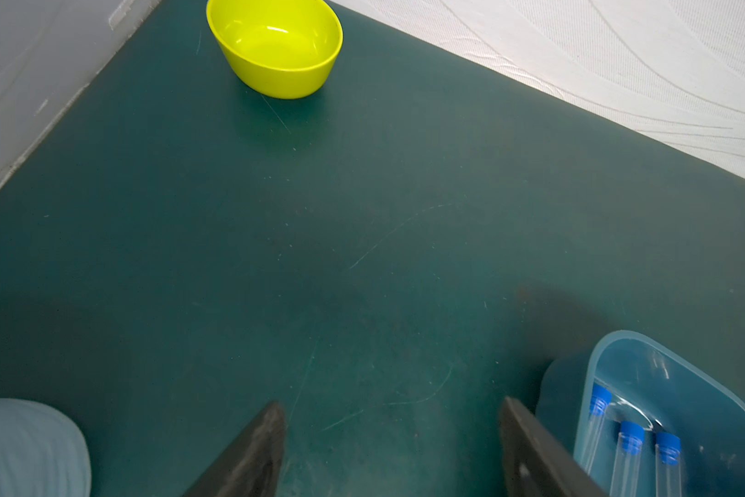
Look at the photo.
Does the end effector have to travel left to line up with the blue tray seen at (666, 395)?
no
left/right + up/down from the gripper's centerline to the blue cap seen at (666, 441)
Answer in cm. Tell me briefly.
Translate 23 centimeters right and 17 centimeters down.
Approach-axis distance from fingertips to the blue cap seen at (666, 441), please. Answer in cm. Tell me briefly.
Roughly 10 centimeters.
